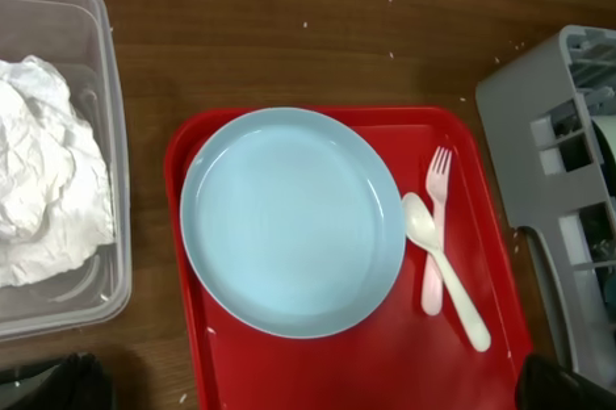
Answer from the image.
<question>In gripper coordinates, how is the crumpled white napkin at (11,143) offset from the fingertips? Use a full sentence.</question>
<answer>Relative to the jaws and in their own frame, the crumpled white napkin at (11,143) is 19.1 cm left, 0.0 cm up and 19.2 cm forward.</answer>
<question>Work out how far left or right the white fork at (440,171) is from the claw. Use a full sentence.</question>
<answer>Centering the tool tip on the white fork at (440,171) calls for a sideways translation of 12.2 cm right.</answer>
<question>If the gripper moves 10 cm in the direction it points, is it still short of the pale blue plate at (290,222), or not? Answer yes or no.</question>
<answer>Yes</answer>
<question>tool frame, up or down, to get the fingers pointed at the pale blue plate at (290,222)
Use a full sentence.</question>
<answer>To aim directly at the pale blue plate at (290,222), the end effector must shift, in its own frame, down.</answer>
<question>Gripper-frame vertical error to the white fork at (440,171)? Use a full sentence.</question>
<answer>The up/down offset of the white fork at (440,171) from the tool axis, in the gripper frame, is 6.2 cm down.</answer>
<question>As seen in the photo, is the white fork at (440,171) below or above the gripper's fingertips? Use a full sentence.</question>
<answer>In the photo, the white fork at (440,171) is above the gripper's fingertips.</answer>
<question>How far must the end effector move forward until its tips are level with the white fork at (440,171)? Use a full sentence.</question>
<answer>Only counting the approach direction, the white fork at (440,171) is forward of the fingertip plane by 32.1 cm.</answer>
